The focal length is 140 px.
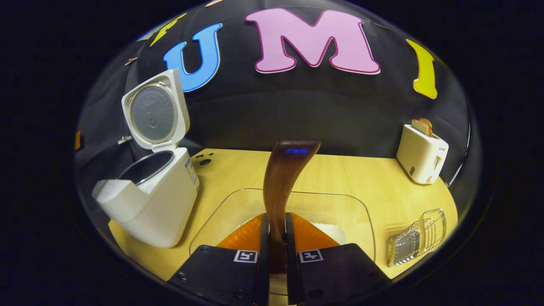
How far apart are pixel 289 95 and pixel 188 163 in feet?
1.163

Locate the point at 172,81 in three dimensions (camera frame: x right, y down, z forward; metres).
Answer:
(-0.237, -0.202, 0.207)

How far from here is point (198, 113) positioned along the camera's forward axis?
1.541ft

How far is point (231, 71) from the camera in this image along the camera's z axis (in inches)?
13.43

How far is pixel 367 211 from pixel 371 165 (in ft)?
0.779

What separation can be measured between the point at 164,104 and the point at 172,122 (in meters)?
0.064

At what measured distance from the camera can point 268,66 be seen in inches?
12.19

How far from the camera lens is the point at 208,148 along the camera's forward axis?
26.92 inches

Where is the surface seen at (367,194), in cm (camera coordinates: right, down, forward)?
(25.2, 11.2, 28.5)

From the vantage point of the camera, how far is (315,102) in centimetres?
37.2

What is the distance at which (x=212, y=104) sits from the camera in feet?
1.491

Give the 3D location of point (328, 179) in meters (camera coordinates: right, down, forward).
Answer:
(0.165, 0.076, 0.375)

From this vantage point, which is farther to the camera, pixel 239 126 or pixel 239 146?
pixel 239 146

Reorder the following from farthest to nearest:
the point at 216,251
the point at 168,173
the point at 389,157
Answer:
1. the point at 389,157
2. the point at 168,173
3. the point at 216,251

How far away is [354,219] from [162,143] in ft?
1.840

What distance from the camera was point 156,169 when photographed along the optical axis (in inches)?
7.67

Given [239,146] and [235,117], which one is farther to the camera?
[239,146]

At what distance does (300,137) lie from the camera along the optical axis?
490 mm

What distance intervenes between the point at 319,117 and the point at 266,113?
7.10 inches

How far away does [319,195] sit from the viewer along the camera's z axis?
0.322m

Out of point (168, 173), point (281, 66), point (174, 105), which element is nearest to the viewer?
point (168, 173)

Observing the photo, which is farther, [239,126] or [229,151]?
[229,151]

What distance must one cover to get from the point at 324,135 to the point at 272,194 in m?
0.424
